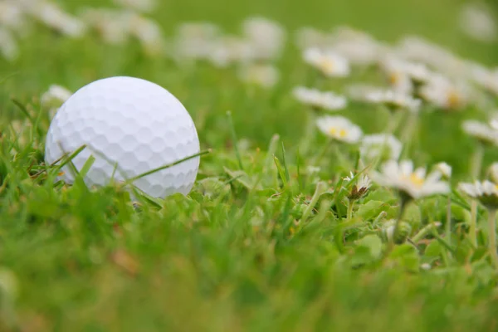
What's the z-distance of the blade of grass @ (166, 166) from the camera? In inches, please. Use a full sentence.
The depth of the blade of grass @ (166, 166) is 9.0 in.
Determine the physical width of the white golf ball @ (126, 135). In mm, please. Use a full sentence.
Side to side, the width of the white golf ball @ (126, 135) is about 40 mm.
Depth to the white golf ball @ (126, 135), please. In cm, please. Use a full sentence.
The estimated depth of the white golf ball @ (126, 135) from the camera is 23.1 cm.
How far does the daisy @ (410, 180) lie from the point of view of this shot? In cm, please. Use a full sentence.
In this image, the depth of the daisy @ (410, 180) is roughly 21.5 cm.
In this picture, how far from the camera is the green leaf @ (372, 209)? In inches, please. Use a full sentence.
From the lens, the green leaf @ (372, 209) is about 9.5 in away.
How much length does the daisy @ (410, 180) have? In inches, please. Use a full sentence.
The maximum extent of the daisy @ (410, 180) is roughly 0.8 in.
